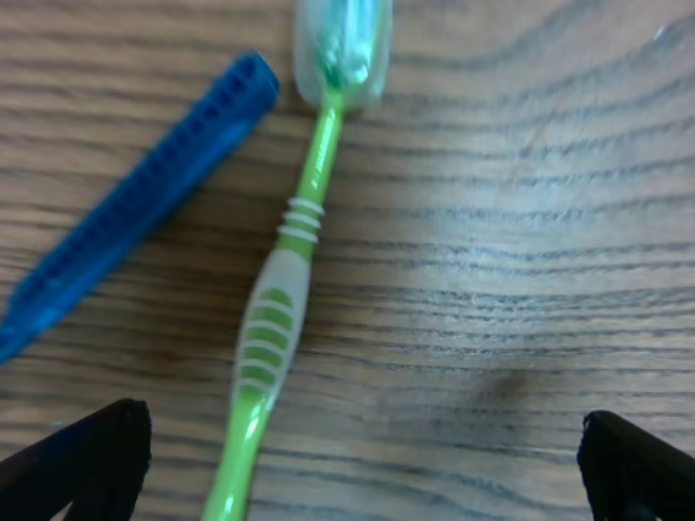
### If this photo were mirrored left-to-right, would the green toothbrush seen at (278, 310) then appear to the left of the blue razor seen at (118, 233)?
yes

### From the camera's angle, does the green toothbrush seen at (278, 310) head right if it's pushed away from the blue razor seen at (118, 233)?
yes

